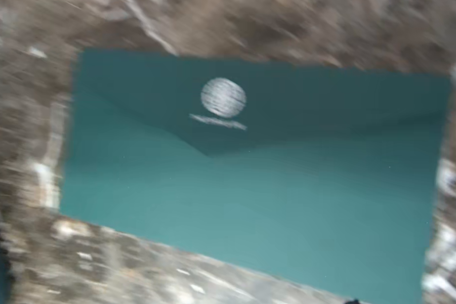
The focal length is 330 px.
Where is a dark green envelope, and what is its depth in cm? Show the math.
Position in the image: (302, 195)
Opposite edges: (66, 152), (434, 196)
Apparent size = sqrt((434 - 66)^2 + (196 - 152)^2) = 371 px
True size ≈ 21.8 cm
Depth = focal length * true size / apparent size = 330 * 21.8 / 371 = 19.4 cm
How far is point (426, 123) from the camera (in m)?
0.16
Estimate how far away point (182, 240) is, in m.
0.20
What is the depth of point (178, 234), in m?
0.20
